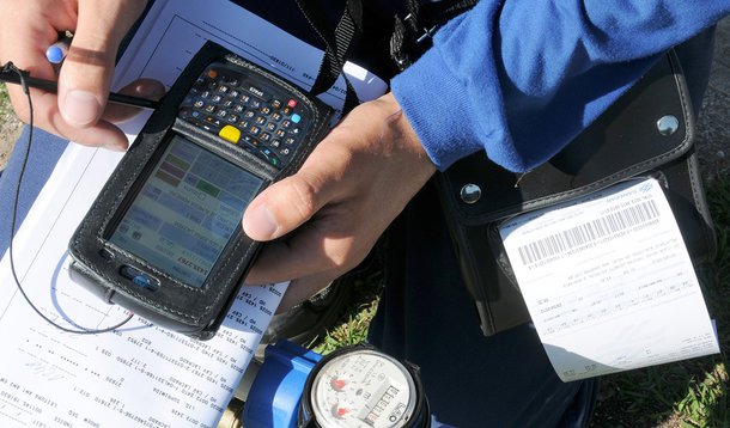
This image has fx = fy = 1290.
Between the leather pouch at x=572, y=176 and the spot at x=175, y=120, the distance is 241mm.
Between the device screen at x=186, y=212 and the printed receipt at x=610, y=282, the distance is 260mm.
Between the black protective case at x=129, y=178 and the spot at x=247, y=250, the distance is 78mm.
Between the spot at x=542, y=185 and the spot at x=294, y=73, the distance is 167mm.
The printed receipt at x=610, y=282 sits 786mm from the camera.
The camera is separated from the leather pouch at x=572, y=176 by 784mm.
